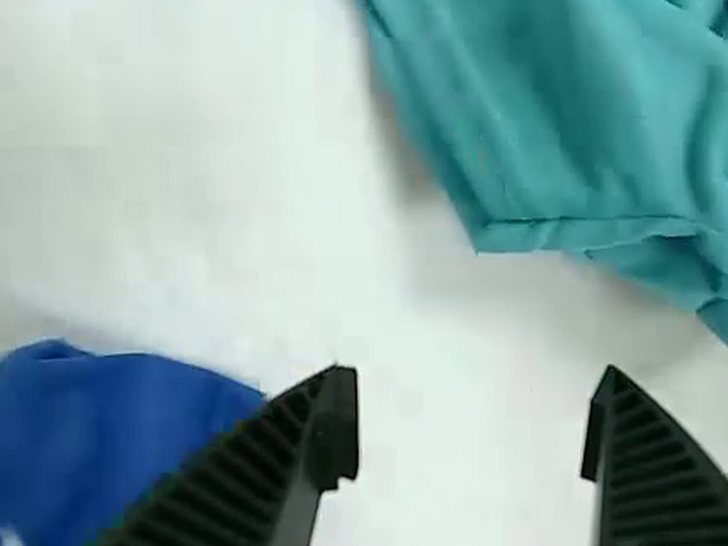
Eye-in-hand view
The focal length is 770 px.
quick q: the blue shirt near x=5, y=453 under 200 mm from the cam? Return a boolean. false
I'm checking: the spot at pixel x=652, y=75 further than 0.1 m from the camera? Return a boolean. true
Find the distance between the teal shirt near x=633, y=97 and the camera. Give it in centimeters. 21.3
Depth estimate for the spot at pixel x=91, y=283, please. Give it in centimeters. 25.9
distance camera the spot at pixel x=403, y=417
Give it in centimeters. 25.5
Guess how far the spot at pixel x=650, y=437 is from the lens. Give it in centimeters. 10.4
